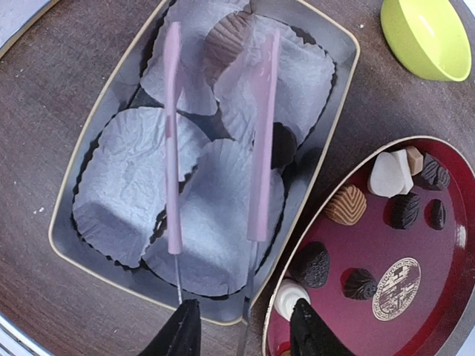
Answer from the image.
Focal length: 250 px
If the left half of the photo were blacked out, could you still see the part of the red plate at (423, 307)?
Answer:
yes
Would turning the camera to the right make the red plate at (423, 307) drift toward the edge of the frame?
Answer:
no
